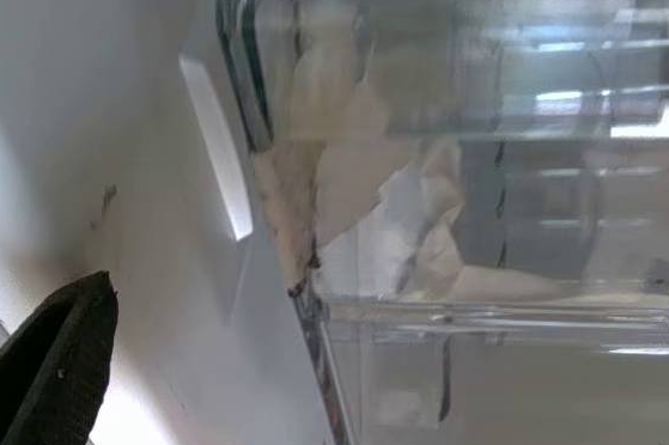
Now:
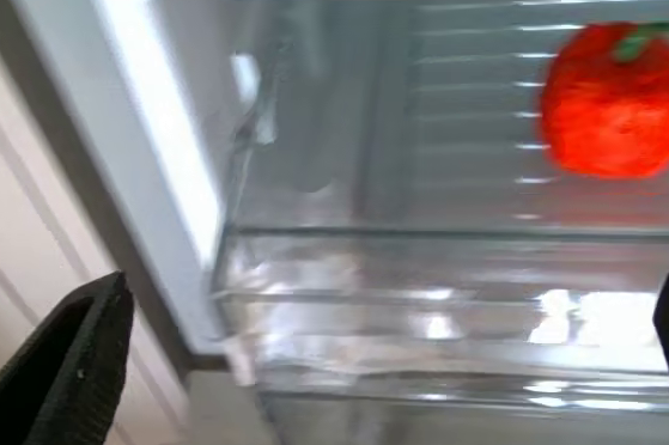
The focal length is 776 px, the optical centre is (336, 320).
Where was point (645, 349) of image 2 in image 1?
out of view
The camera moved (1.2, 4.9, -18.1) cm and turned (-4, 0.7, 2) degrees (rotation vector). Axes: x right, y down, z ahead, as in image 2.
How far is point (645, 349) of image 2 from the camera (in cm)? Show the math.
Match in image 1: out of view, so can't triangulate
Estimated depth ≈ 38.4 cm
